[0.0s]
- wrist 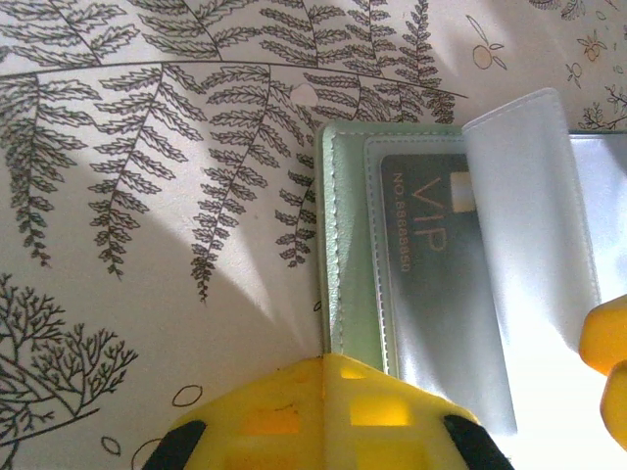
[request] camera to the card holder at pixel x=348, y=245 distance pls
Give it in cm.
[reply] 9.3 cm
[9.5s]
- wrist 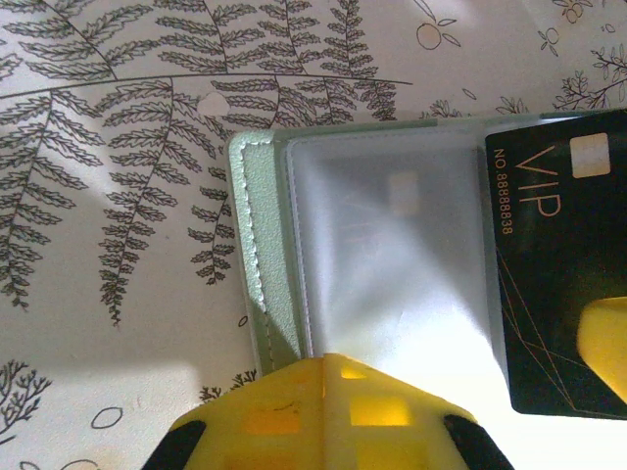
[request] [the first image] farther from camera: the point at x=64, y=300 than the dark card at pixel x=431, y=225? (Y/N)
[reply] N
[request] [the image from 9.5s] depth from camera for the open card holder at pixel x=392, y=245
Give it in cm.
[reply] 10.3 cm
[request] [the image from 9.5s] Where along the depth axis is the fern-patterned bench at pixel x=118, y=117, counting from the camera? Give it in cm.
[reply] 8.4 cm
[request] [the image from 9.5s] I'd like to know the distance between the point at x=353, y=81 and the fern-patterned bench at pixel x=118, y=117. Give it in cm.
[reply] 6.0 cm
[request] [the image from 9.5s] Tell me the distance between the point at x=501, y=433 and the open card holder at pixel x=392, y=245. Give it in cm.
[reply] 7.3 cm
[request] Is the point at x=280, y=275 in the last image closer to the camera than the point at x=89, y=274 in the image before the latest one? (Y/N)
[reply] N
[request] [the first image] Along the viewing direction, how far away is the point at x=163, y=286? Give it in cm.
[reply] 8.0 cm
